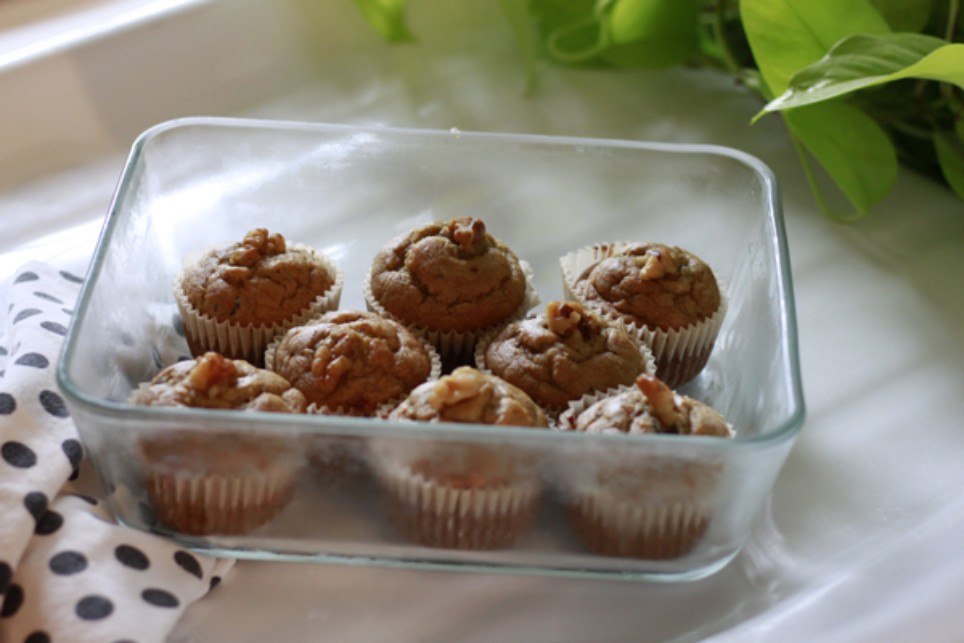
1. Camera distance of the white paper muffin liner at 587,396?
21.3 inches
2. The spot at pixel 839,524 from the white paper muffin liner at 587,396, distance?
4.2 inches
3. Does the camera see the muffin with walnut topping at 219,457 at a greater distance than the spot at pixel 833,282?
No
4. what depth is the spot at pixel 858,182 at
26.8 inches
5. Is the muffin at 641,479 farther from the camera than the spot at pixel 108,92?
No
